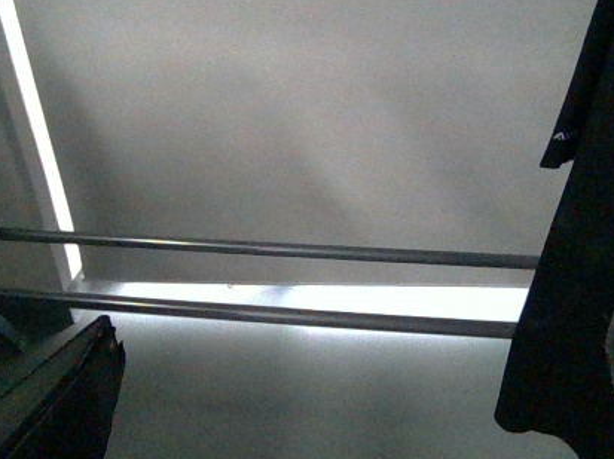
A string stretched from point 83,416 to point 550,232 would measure 69.2 centimetres.
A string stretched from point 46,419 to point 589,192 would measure 66.8 centimetres.
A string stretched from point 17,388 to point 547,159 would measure 71.4 centimetres.
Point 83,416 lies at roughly 8.9 centimetres from the camera.
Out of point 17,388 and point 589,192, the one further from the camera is point 589,192.
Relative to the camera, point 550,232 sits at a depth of 70.2 centimetres.
